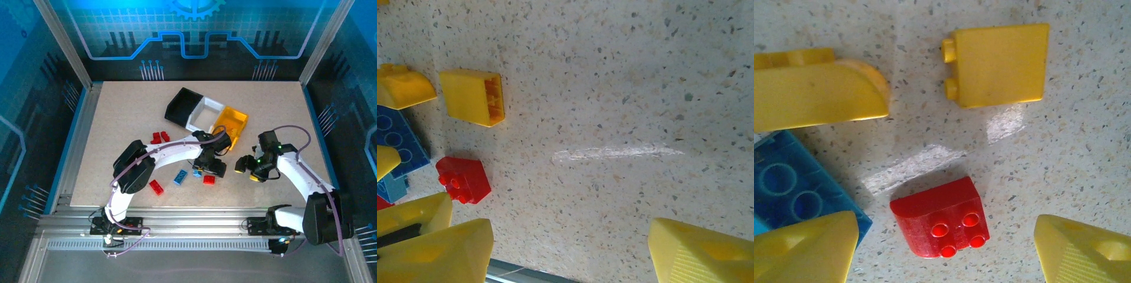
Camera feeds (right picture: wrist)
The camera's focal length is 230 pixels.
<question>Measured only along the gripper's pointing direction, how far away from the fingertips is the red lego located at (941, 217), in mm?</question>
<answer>15</answer>
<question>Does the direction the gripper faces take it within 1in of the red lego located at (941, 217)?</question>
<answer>Yes.</answer>
